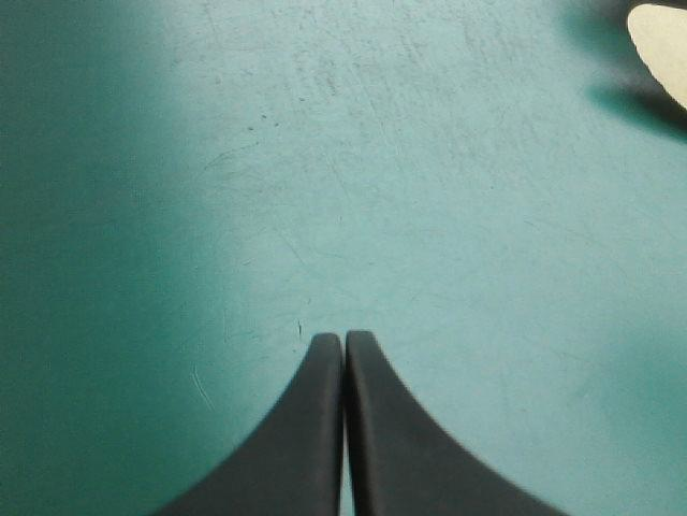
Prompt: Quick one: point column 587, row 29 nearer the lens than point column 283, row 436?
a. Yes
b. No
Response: b.

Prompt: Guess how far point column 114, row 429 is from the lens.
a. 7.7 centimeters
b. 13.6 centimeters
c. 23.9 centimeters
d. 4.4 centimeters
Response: c.

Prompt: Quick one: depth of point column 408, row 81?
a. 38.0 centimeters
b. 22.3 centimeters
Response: a.

